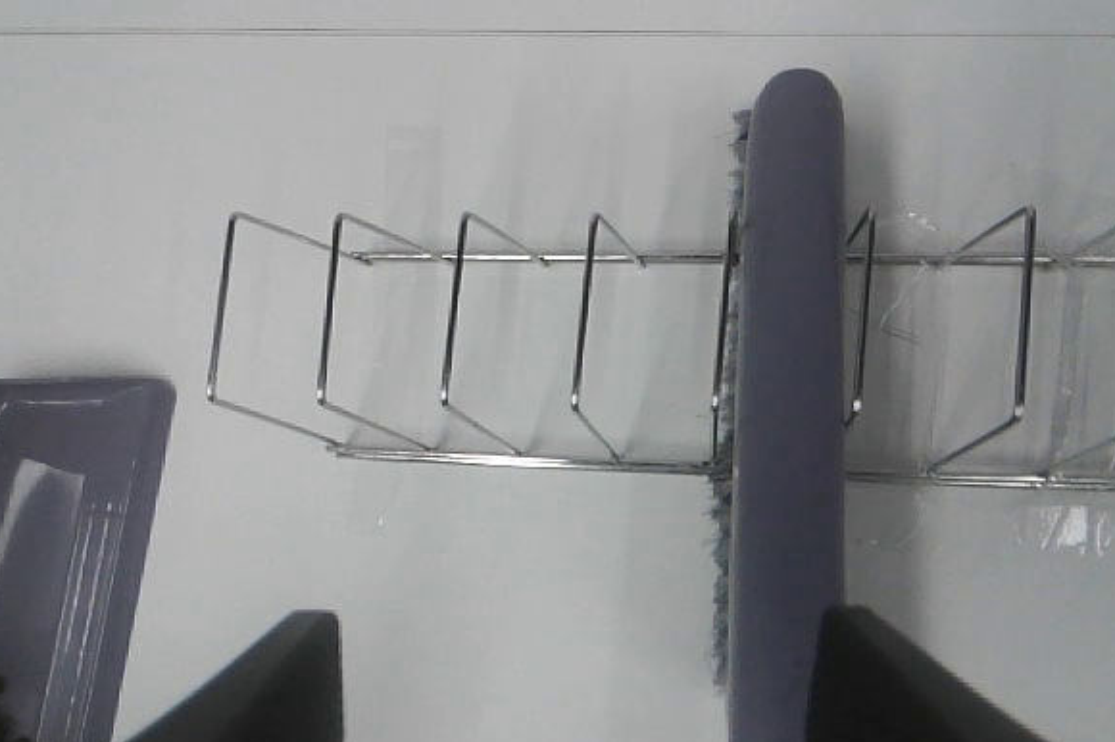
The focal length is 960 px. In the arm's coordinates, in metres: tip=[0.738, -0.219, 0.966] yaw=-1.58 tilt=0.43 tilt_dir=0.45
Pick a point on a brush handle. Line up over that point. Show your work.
Brush handle: at (785, 500)
Where the gripper would land: (685, 525)
Gap right in the picture ≈ 0.033 m
Gap up in the picture ≈ 0.015 m
Picture right, in the arm's axes = (cos(yaw), sin(yaw)) = (cos(-1.58), sin(-1.58)) = (-0.009, -1.000)
Picture up, in the arm's axes = (-sin(yaw), cos(yaw)) = (1.000, -0.009)
Move = gap right * picture right + gap up * picture up = 0.033 * (-0.009, -1.000) + 0.015 * (1.000, -0.009) = (0.015, -0.033) m
Target = tip + move = (0.738, -0.219) + (0.015, -0.033) = (0.753, -0.252) m
Length of the move = sqrt(0.015^2 + (-0.033)^2) = 0.036 m
Already lined up (within 0.02 m)? 0.036 >= 0.02, so no
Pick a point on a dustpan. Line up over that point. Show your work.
Dustpan: at (52, 558)
Where the gripper would land: (685, 525)
Gap right in the picture ≈ -0.261 m
Gap up in the picture ≈ -0.019 m
Picture right, in the arm's axes = (cos(yaw), sin(yaw)) = (cos(-1.58), sin(-1.58)) = (-0.009, -1.000)
Picture up, in the arm's axes = (-sin(yaw), cos(yaw)) = (1.000, -0.009)
Move = gap right * picture right + gap up * picture up = -0.261 * (-0.009, -1.000) + (-0.019) * (1.000, -0.009) = (-0.017, 0.261) m
Target = tip + move = (0.738, -0.219) + (-0.017, 0.261) = (0.721, 0.042) m
Length of the move = sqrt((-0.017)^2 + 0.261^2) = 0.262 m
Already lined up (within 0.02 m)? 0.262 >= 0.02, so no
